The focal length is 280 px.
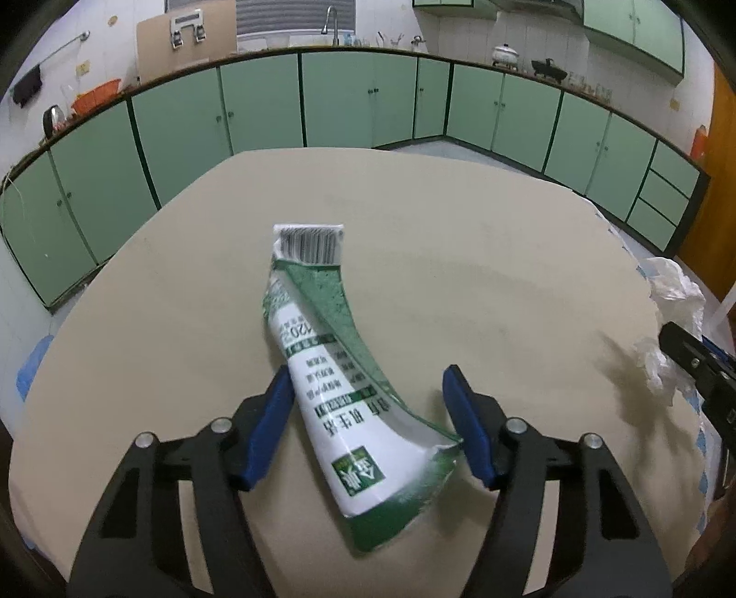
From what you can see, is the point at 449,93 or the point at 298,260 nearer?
the point at 298,260

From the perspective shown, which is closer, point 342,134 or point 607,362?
point 607,362

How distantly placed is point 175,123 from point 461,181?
131.4 centimetres

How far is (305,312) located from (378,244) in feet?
0.361

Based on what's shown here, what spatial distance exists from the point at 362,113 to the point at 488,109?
1033 millimetres

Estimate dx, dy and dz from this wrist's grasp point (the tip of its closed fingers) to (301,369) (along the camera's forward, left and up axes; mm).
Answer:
(-27, 26, 9)

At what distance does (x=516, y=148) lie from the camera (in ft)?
5.644

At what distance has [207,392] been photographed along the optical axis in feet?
0.418

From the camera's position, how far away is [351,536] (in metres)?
0.086

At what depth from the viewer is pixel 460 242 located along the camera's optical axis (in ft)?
0.709

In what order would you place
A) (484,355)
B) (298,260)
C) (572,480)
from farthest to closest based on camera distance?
(484,355) → (298,260) → (572,480)

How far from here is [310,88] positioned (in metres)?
1.182

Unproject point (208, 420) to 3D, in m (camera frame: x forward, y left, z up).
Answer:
(0.117, 0.083, -0.060)

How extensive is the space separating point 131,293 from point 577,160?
7.400 ft

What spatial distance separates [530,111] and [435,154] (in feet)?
2.733

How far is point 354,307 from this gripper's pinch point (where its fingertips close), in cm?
5.1

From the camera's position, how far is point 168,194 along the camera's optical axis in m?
1.039

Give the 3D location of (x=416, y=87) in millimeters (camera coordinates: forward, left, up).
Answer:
(1613, -329, 1561)

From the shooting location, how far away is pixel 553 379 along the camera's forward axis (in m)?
0.135

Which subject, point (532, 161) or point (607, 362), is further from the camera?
point (532, 161)

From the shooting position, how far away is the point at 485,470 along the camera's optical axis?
0.065m

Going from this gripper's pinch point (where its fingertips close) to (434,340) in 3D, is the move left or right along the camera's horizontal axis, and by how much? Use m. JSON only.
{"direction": "right", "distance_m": 0.036}

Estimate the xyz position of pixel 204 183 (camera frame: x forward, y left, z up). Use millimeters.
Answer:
(307, 223, 157)

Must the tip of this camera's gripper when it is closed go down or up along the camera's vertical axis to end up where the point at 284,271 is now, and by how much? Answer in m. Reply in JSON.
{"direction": "up", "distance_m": 0.049}

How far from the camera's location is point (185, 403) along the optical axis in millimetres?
122

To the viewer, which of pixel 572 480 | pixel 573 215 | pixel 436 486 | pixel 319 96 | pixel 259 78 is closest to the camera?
pixel 572 480

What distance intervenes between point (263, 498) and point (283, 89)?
62.88 inches
